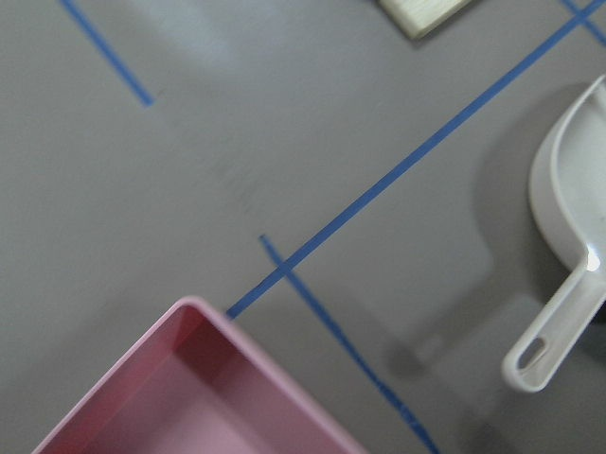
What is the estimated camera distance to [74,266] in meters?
0.41

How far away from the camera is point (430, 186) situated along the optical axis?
0.43 metres

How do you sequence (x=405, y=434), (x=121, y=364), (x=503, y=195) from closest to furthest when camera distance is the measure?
(x=121, y=364) → (x=405, y=434) → (x=503, y=195)

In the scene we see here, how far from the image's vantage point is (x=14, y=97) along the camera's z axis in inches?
16.92

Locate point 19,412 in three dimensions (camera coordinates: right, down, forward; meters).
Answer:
(-0.252, 0.163, 0.388)

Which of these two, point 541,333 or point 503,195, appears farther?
point 503,195

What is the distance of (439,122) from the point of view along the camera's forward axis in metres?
0.44

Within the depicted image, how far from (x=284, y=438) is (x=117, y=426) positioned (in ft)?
0.48

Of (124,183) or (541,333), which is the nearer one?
(541,333)

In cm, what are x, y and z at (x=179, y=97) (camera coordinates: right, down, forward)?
(-12.2, -13.0, 43.4)

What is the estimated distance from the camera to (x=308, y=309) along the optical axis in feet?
1.33

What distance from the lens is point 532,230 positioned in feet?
1.39

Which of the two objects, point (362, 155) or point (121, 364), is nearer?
point (121, 364)

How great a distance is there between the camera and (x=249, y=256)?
0.41 m

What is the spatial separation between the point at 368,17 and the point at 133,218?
31.1 cm

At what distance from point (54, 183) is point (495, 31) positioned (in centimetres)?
46.7

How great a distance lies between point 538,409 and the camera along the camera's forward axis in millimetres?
399

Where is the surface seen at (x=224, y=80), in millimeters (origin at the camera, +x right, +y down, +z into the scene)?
(-78, -148, 439)

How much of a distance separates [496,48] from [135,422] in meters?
0.50

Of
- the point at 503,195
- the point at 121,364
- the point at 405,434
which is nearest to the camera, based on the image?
the point at 121,364

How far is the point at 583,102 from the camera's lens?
17.53 inches

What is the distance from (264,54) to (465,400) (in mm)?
383

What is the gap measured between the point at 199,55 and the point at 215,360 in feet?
0.98
